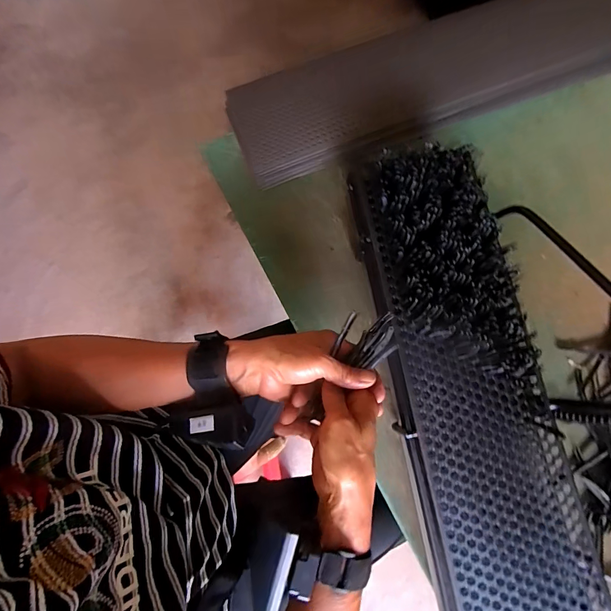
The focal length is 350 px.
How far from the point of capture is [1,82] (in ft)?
3.712

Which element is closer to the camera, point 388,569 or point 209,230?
point 388,569

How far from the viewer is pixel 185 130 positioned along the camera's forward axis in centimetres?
111.6

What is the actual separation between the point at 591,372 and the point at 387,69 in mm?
485

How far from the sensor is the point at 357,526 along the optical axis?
26.4cm

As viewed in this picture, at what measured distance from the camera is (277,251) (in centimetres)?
46.5

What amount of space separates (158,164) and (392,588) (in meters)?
1.342

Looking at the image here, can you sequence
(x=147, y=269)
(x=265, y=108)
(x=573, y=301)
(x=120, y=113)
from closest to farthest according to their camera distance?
(x=573, y=301) < (x=265, y=108) < (x=147, y=269) < (x=120, y=113)

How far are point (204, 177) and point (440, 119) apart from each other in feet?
2.547

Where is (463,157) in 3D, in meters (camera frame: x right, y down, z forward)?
(0.172, -0.162, 0.377)

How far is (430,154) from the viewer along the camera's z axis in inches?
14.73

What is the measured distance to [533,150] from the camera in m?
0.494

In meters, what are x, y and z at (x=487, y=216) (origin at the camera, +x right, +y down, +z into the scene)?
(0.188, -0.093, 0.356)

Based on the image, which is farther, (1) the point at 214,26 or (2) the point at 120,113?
(1) the point at 214,26

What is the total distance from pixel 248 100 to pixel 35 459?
0.478 meters

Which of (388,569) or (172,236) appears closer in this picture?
(388,569)

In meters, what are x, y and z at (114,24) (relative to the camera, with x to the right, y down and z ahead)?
(-0.628, -0.930, 1.180)

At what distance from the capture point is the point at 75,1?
1179 millimetres

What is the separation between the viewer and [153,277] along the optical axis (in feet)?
3.416

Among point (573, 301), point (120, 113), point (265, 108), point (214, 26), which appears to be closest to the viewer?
point (573, 301)

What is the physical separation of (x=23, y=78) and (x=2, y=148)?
0.739 ft

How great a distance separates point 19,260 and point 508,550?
1.321m

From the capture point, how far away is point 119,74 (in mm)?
1177
